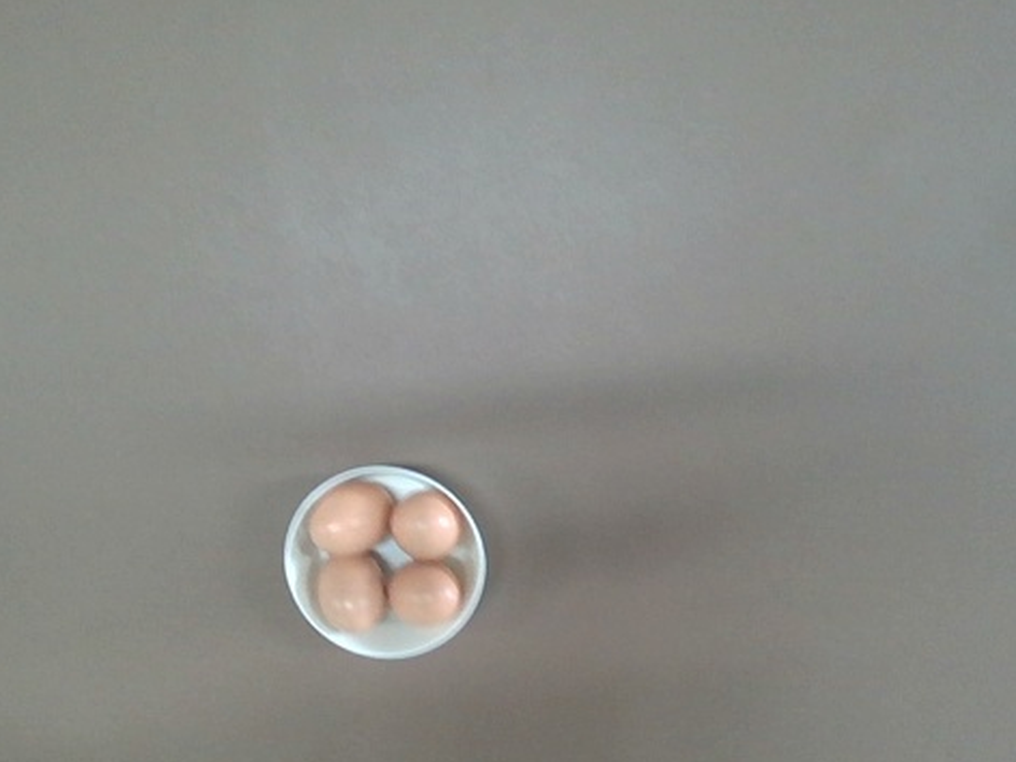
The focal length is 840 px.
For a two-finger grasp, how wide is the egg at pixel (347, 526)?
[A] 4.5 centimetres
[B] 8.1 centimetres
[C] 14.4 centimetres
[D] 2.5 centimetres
[A]

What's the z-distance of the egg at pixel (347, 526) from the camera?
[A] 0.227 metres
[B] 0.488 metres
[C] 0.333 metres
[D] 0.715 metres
[B]

